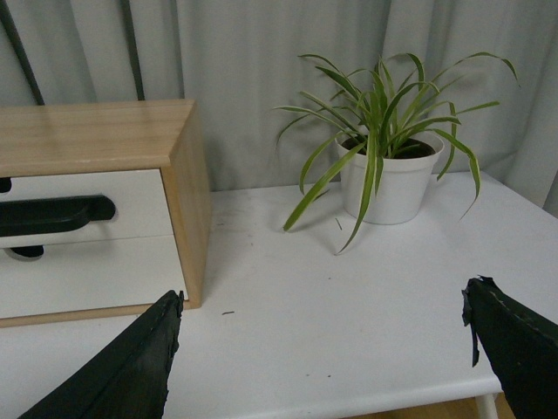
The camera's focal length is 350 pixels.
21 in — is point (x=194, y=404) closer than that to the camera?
yes
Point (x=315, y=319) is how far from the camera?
It's roughly 17.6 in from the lens.
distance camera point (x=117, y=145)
It's roughly 15.4 in from the lens.
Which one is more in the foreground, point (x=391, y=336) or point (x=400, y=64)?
Closer: point (x=391, y=336)
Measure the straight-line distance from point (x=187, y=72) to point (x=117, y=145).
It's about 10.3 in.
